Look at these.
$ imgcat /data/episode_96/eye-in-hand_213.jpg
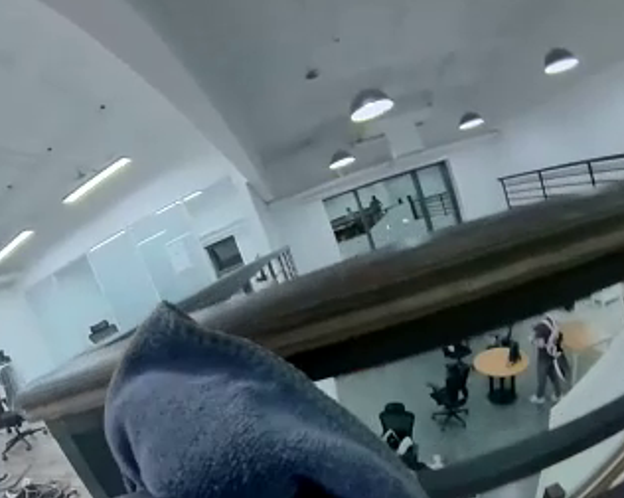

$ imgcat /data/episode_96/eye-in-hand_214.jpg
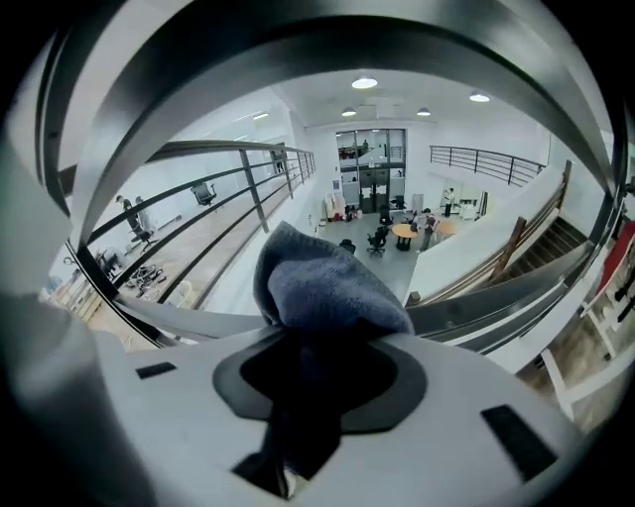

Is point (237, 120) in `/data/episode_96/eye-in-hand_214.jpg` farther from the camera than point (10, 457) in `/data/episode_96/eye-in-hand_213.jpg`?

Yes

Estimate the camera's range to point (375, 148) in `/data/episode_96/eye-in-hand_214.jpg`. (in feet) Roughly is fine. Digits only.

22

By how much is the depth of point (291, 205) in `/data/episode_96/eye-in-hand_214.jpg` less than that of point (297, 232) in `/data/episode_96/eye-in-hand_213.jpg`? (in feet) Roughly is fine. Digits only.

20

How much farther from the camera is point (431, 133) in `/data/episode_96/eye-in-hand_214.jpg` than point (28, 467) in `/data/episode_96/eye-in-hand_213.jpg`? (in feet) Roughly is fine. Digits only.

12

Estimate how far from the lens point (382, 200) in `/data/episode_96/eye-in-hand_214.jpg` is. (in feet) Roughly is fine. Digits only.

26

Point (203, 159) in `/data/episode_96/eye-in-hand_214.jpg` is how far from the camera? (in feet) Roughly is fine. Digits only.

13

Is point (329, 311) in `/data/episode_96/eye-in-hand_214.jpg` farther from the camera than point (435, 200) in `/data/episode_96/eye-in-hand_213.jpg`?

No

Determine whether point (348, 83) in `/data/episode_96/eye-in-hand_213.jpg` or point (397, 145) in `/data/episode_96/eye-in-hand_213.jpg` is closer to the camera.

point (348, 83) in `/data/episode_96/eye-in-hand_213.jpg`

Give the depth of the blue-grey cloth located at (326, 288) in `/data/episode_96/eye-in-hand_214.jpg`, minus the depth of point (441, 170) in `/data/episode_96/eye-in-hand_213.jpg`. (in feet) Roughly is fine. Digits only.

-29

